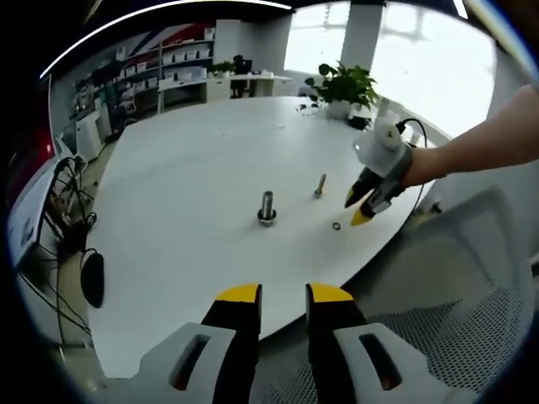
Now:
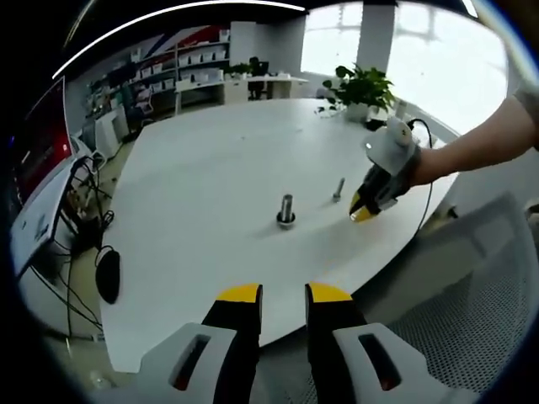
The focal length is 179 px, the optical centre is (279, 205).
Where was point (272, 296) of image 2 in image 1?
hidden
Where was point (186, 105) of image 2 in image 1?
[169, 104]
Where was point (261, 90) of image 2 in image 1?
[244, 88]
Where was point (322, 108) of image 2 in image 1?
[303, 106]
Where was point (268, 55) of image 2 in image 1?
[252, 54]
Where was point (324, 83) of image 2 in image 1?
[306, 81]
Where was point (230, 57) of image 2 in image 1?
[214, 55]
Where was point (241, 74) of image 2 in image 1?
[224, 72]
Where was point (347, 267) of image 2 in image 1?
[331, 262]
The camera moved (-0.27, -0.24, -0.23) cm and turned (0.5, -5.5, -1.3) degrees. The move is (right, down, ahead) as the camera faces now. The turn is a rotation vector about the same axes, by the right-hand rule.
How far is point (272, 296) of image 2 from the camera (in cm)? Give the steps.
Match in image 1: hidden, so can't triangulate
Depth ≈ 24.6 cm
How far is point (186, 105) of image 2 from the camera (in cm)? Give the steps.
Match in image 1: (169, 104)
Lens distortion: too large to triangulate
Depth ≈ 385.5 cm
